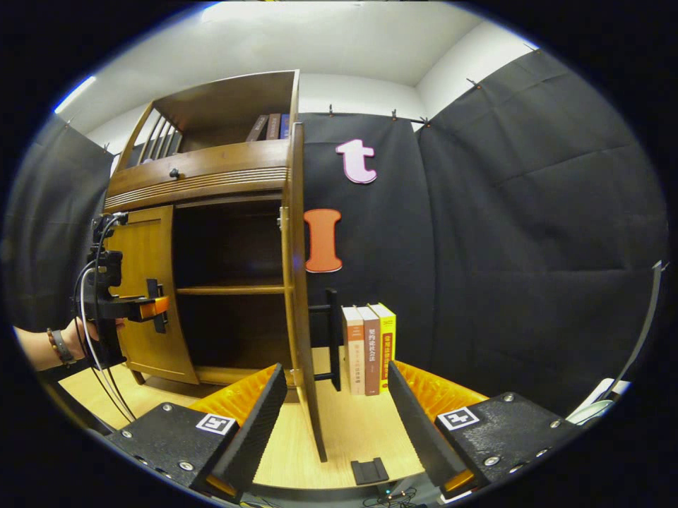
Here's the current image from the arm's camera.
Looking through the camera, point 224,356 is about 57.9 centimetres away.
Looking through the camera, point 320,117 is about 115.6 centimetres away.
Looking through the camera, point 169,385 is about 46.7 centimetres away.
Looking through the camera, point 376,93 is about 172.4 centimetres away.
